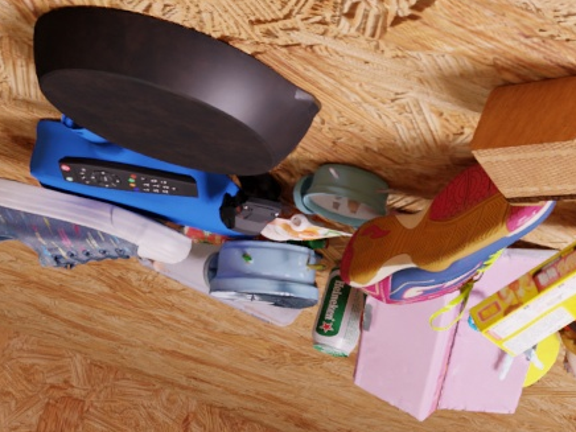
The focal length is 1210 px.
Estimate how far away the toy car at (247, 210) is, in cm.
111.4
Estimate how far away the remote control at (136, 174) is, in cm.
108.1
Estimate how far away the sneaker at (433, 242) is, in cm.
97.2
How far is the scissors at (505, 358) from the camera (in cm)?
114.3
